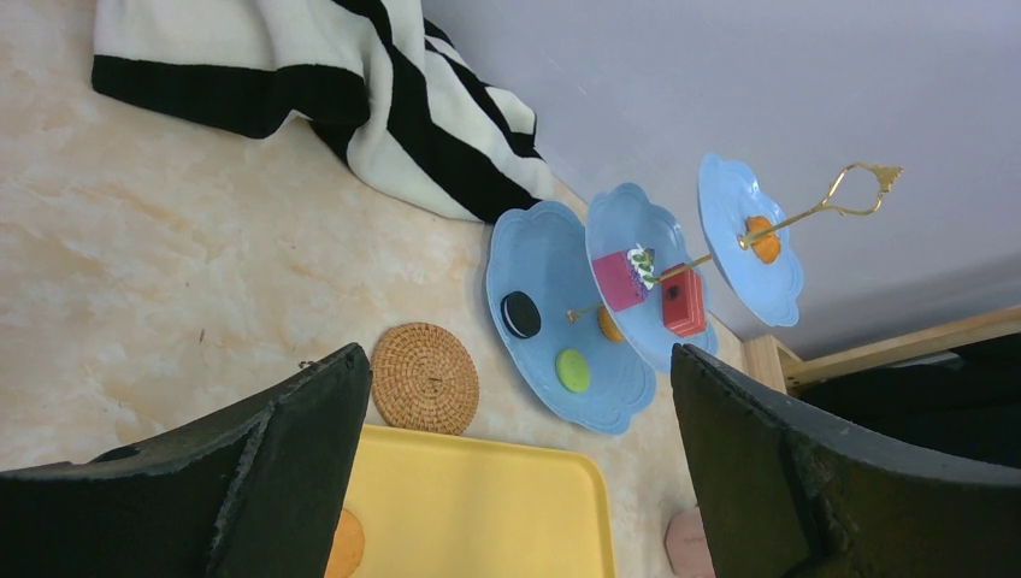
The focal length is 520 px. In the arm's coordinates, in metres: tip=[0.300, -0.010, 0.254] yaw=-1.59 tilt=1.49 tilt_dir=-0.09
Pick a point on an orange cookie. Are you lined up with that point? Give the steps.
Orange cookie: pixel (349, 536)
Going straight down, the gripper lands at: (249, 494)
Offset right in the image ≈ 0.060 m
Offset up in the image ≈ -0.017 m
Image right, in the arm's axes = (cos(yaw), sin(yaw)) = (cos(-1.59), sin(-1.59)) = (-0.019, -1.000)
Image up, in the arm's axes = (-sin(yaw), cos(yaw)) = (1.000, -0.019)
Move = offset right × image right + offset up × image up = 0.060 × (-0.019, -1.000) + (-0.017) × (1.000, -0.019) = (-0.018, -0.060) m
Target = tip + move = (0.300, -0.010) + (-0.018, -0.060) = (0.282, -0.070) m
Distance to move = √((-0.018)² + (-0.060)²) = 0.063 m
Lined up (within 0.02 m)? 0.063 ≥ 0.02, so no
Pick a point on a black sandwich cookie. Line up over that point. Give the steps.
Black sandwich cookie: pixel (523, 319)
Going straight down, the gripper lands at: (249, 494)
Offset right in the image ≈ 0.198 m
Offset up in the image ≈ 0.188 m
Image right, in the arm's axes = (cos(yaw), sin(yaw)) = (cos(-1.59), sin(-1.59)) = (-0.019, -1.000)
Image up, in the arm's axes = (-sin(yaw), cos(yaw)) = (1.000, -0.019)
Move = offset right × image right + offset up × image up = 0.198 × (-0.019, -1.000) + 0.188 × (1.000, -0.019) = (0.184, -0.202) m
Target = tip + move = (0.300, -0.010) + (0.184, -0.202) = (0.484, -0.212) m
Distance to move = √(0.184² + (-0.202)²) = 0.273 m
Lined up already (within 0.02 m)? 0.273 ≥ 0.02, so no
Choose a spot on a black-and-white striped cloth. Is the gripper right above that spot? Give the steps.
Black-and-white striped cloth: pixel (235, 65)
Going straight down, the gripper lands at: (249, 494)
Offset right in the image ≈ -0.099 m
Offset up in the image ≈ 0.237 m
Image right, in the arm's axes = (cos(yaw), sin(yaw)) = (cos(-1.59), sin(-1.59)) = (-0.019, -1.000)
Image up, in the arm's axes = (-sin(yaw), cos(yaw)) = (1.000, -0.019)
Move = offset right × image right + offset up × image up = -0.099 × (-0.019, -1.000) + 0.237 × (1.000, -0.019) = (0.239, 0.094) m
Target = tip + move = (0.300, -0.010) + (0.239, 0.094) = (0.539, 0.084) m
Distance to move = √(0.239² + 0.094²) = 0.257 m
Lined up (within 0.02 m)? 0.257 ≥ 0.02, so no
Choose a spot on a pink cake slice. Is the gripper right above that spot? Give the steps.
Pink cake slice: pixel (685, 322)
Going straight down, the gripper lands at: (249, 494)
Offset right in the image ≈ 0.314 m
Offset up in the image ≈ 0.184 m
Image right, in the arm's axes = (cos(yaw), sin(yaw)) = (cos(-1.59), sin(-1.59)) = (-0.019, -1.000)
Image up, in the arm's axes = (-sin(yaw), cos(yaw)) = (1.000, -0.019)
Move = offset right × image right + offset up × image up = 0.314 × (-0.019, -1.000) + 0.184 × (1.000, -0.019) = (0.178, -0.317) m
Target = tip + move = (0.300, -0.010) + (0.178, -0.317) = (0.478, -0.327) m
Distance to move = √(0.178² + (-0.317)²) = 0.364 m
Lined up (within 0.02 m)? 0.364 ≥ 0.02, so no
